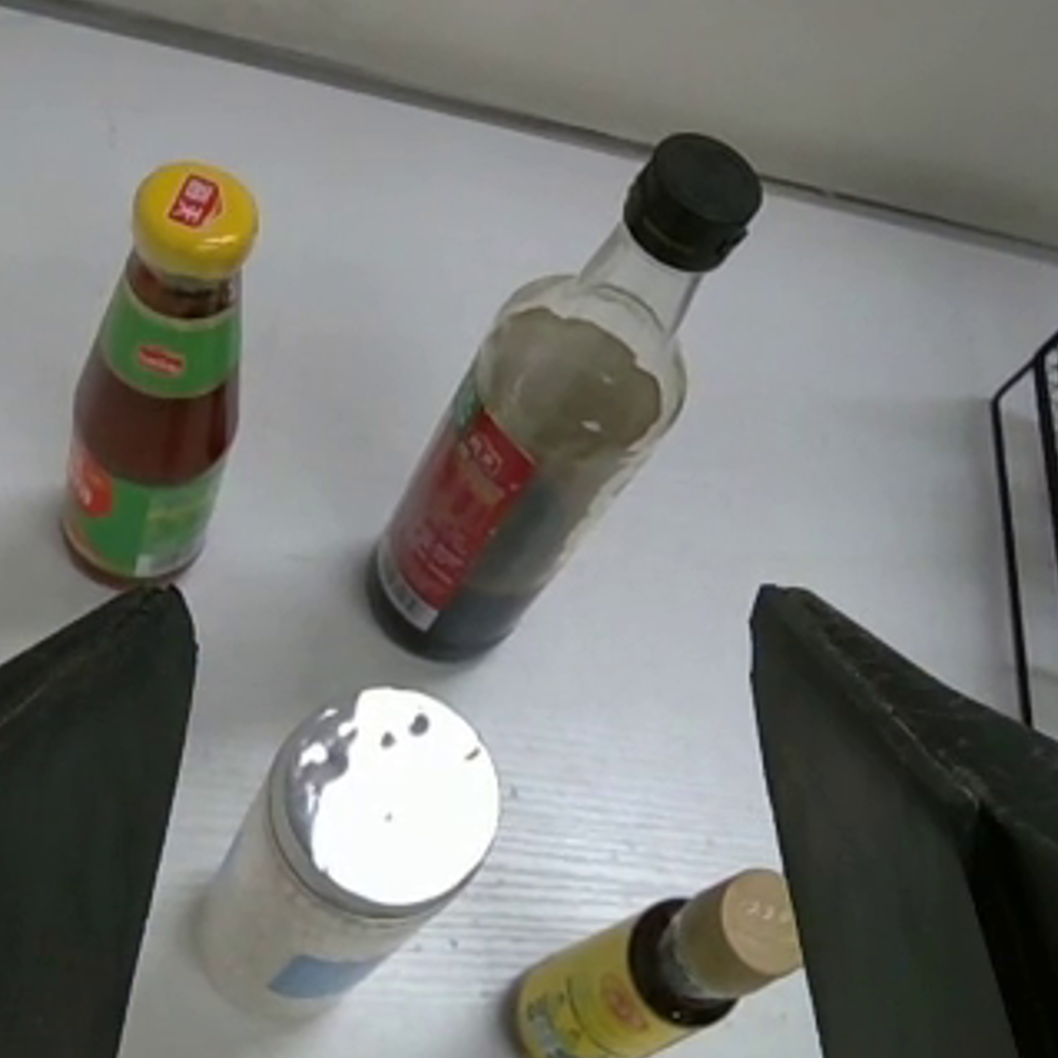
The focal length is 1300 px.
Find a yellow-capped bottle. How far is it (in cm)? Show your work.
Pixel: (157, 393)
Endpoints: (85, 364), (236, 383)
Span in pixels = √((236 - 85)² + (383 - 364)²) = 152 px
Actual span ≈ 4.5 cm
Depth = focal length · actual span / span in pixels = 1300 · 4.5 / 152 = 38.5 cm
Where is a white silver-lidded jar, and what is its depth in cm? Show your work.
Pixel: (353, 850)
Endpoints: (250, 808), (441, 908)
Span in pixels = √((441 - 250)² + (908 - 808)²) = 216 px
Actual span ≈ 5.4 cm
Depth = focal length · actual span / span in pixels = 1300 · 5.4 / 216 = 32.5 cm
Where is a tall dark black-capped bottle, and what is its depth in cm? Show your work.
Pixel: (529, 469)
Endpoints: (489, 333), (646, 456)
Span in pixels = √((646 - 489)² + (456 - 333)²) = 199 px
Actual span ≈ 6.0 cm
Depth = focal length · actual span / span in pixels = 1300 · 6.0 / 199 = 39.2 cm
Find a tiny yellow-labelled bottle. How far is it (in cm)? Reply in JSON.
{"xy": [651, 983], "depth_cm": 35.8}
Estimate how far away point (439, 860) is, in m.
0.313
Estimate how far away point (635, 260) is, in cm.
34.6
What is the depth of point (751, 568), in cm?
58.1
